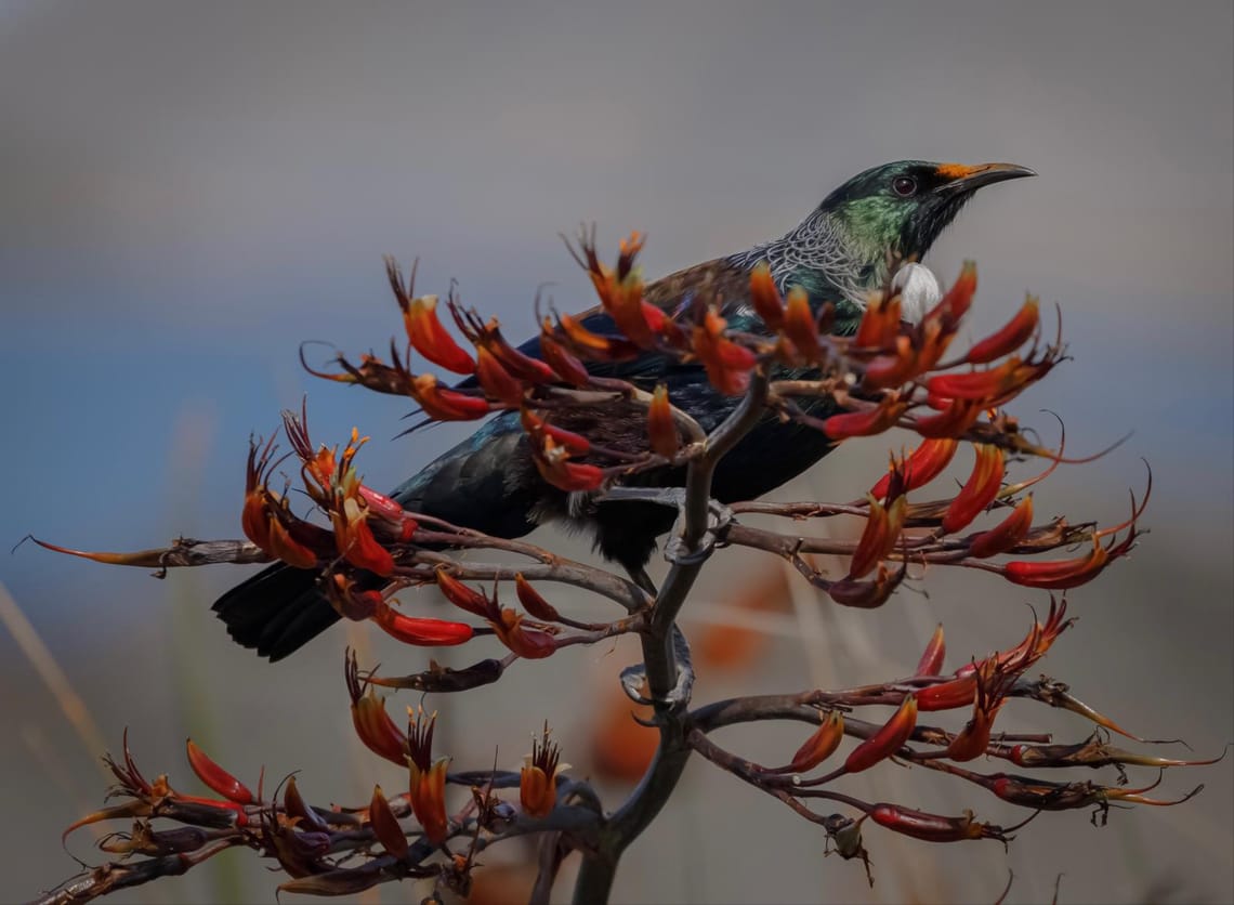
### If you measured the black bird with a tape, what would you get along its longest side? Round it.
0.34 m

### If you measured the red flax flower at (428, 776) with a tape, what would you get along its longest side? Round it.
0.04 m

### Which lies at a shorter distance from the camera: the red flax flower at (428, 776) or the black bird?
the red flax flower

### With the gripper opened to 0.2 m, will the black bird fit between the fingers?
yep

